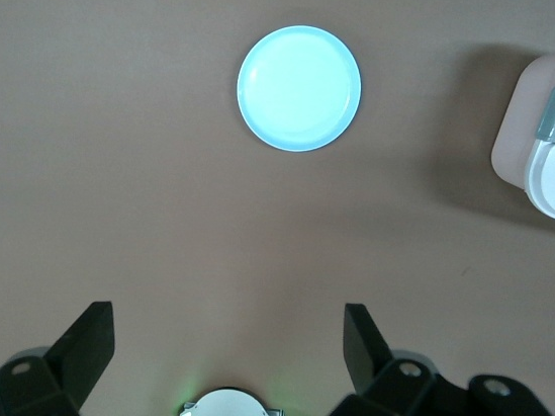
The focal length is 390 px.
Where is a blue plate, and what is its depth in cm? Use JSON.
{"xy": [300, 84], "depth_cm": 60.2}
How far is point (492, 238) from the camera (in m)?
0.64
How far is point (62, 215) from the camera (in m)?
0.67
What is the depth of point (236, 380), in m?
0.72
